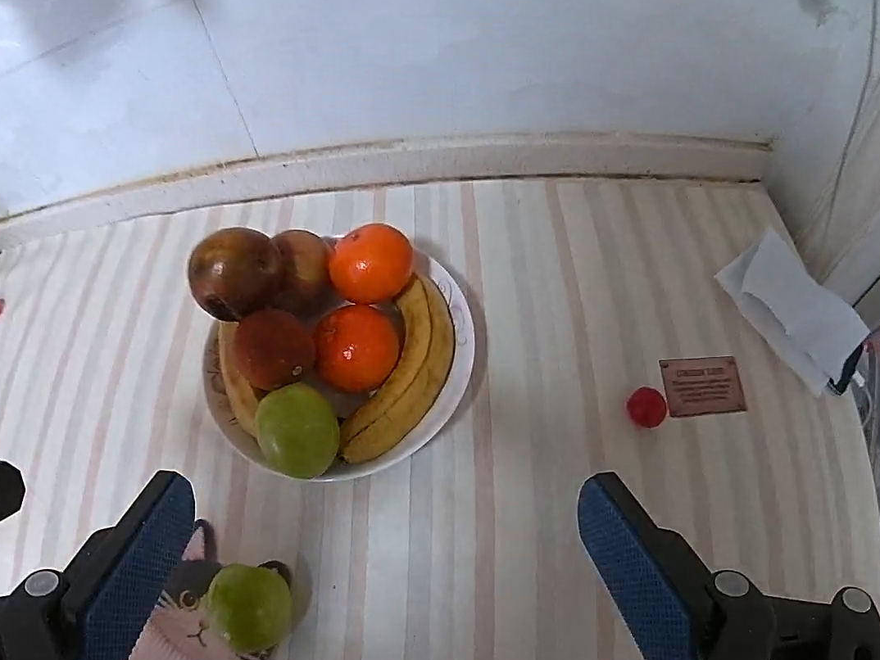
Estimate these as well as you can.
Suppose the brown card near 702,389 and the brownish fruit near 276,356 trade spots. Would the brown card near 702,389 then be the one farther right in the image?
no
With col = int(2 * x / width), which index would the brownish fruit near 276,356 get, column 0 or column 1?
column 0
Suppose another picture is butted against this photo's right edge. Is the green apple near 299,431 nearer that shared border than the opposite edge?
no
